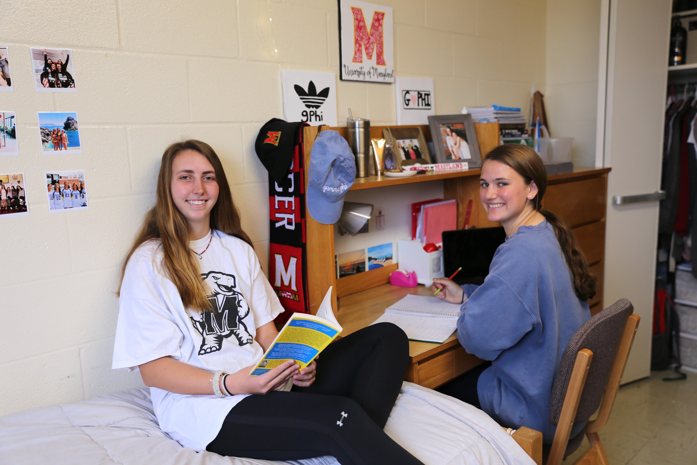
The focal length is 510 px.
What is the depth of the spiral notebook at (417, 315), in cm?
188.5
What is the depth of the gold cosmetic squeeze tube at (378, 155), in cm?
215.6
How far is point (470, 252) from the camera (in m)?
2.301
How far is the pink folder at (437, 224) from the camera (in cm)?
249.8
